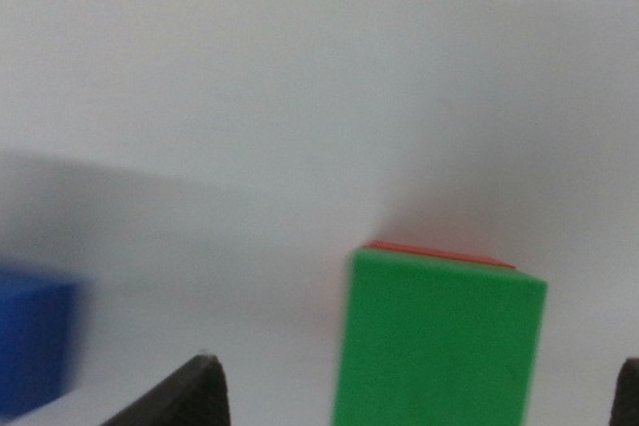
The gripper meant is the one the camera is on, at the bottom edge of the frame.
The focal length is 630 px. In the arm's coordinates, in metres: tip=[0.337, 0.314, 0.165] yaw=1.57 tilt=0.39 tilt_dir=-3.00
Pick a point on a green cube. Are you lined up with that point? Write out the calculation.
Green cube: at (445, 314)
Where the gripper would land: (418, 368)
Error right in the image: about 0.007 m
Error up in the image: about 0.014 m
Image right, in the arm's axes = (cos(yaw), sin(yaw)) = (cos(1.57), sin(1.57)) = (0.001, 1.000)
Image up, in the arm's axes = (-sin(yaw), cos(yaw)) = (-1.000, 0.001)
Move = error right * image right + error up * image up = 0.007 * (0.001, 1.000) + 0.014 * (-1.000, 0.001) = (-0.014, 0.007) m
Goal = tip + move = (0.337, 0.314) + (-0.014, 0.007) = (0.323, 0.321) m
Length of the move = sqrt((-0.014)^2 + 0.007^2) = 0.016 m
Lined up (within 0.02 m)? 0.016 < 0.02, so yes
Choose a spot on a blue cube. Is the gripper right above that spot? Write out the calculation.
Blue cube: at (9, 301)
Where the gripper would land: (418, 368)
Error right in the image: about -0.142 m
Error up in the image: about 0.013 m
Image right, in the arm's axes = (cos(yaw), sin(yaw)) = (cos(1.57), sin(1.57)) = (0.001, 1.000)
Image up, in the arm's axes = (-sin(yaw), cos(yaw)) = (-1.000, 0.001)
Move = error right * image right + error up * image up = -0.142 * (0.001, 1.000) + 0.013 * (-1.000, 0.001) = (-0.013, -0.142) m
Goal = tip + move = (0.337, 0.314) + (-0.013, -0.142) = (0.324, 0.172) m
Length of the move = sqrt((-0.013)^2 + (-0.142)^2) = 0.143 m
Lined up (within 0.02 m)? 0.143 >= 0.02, so no
